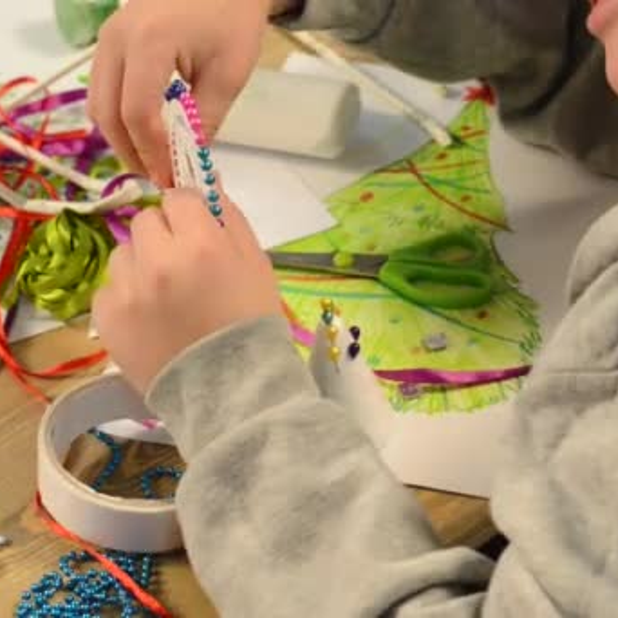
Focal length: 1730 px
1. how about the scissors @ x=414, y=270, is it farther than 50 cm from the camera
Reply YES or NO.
YES.
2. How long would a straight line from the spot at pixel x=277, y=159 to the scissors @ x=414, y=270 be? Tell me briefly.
roughly 14.2 cm
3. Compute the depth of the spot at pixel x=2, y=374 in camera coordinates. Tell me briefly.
Roughly 90.7 cm.
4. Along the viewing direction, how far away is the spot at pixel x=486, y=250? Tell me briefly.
About 98.8 cm.
